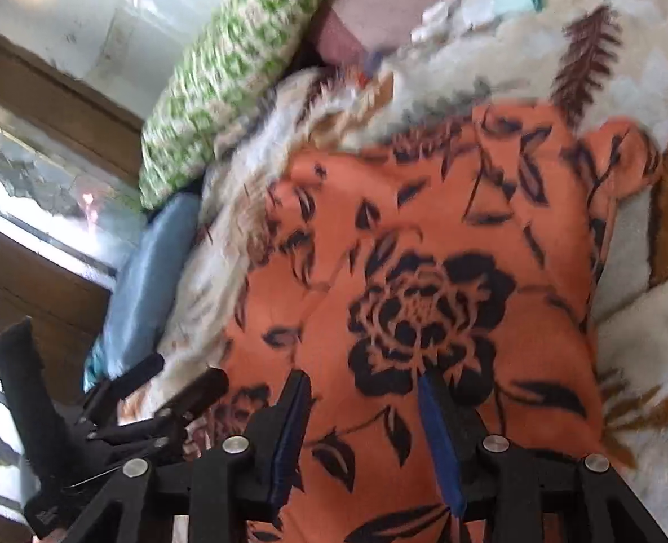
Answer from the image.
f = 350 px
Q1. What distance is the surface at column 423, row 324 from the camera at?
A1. ~131 millimetres

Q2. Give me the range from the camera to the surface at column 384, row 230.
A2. ~171 millimetres

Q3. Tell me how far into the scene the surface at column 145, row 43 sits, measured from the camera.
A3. ~821 millimetres

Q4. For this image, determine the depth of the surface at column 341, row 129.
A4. ~388 millimetres

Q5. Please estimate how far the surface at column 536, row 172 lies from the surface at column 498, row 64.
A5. ~209 millimetres

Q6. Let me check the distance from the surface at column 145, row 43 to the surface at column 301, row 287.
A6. ~1153 millimetres

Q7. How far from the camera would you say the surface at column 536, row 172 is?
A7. ~124 millimetres

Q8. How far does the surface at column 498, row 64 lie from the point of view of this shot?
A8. ~253 millimetres

